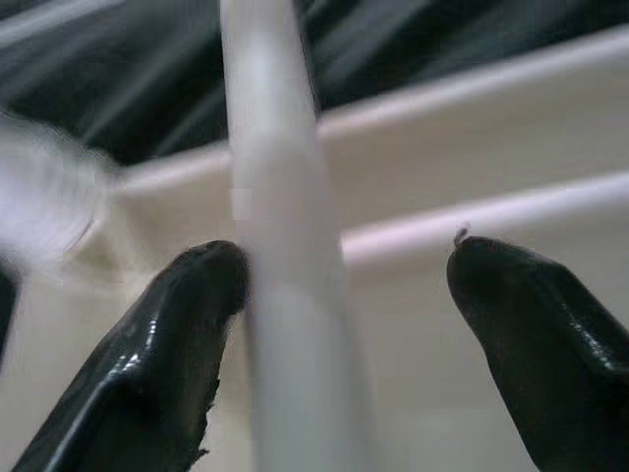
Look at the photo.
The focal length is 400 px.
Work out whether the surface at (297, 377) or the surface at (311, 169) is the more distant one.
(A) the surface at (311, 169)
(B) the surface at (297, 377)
A
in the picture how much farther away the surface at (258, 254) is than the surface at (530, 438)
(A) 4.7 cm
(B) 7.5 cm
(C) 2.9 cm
C
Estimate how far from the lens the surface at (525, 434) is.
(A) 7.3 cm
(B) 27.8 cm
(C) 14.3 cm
A
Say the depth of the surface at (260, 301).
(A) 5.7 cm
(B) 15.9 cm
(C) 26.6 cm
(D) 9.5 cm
D
